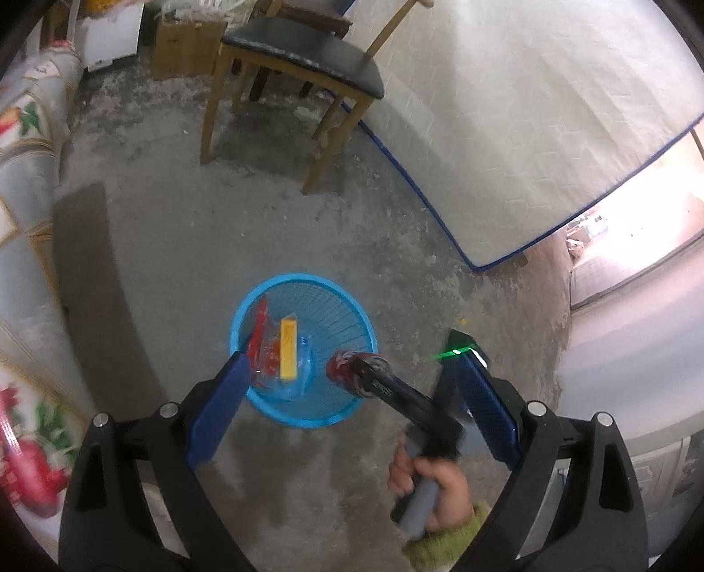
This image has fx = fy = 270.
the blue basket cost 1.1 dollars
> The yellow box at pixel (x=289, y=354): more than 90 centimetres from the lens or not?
no
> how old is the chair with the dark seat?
i can't tell how old the chair is from a photo.
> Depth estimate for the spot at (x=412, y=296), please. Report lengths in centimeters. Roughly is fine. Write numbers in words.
eighty-nine centimetres
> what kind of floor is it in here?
bare grey concrete
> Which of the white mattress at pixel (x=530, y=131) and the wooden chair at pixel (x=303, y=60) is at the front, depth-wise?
the wooden chair
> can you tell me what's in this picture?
a hand-held gripper is holding something reddish over a round blue basket on a bare floor, with a wooden chair and a big pale padded panel with blue edging nearby.
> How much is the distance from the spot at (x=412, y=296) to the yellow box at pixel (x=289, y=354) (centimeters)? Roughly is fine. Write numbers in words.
fifty-two centimetres
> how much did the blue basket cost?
it cost 1.1 dollars.
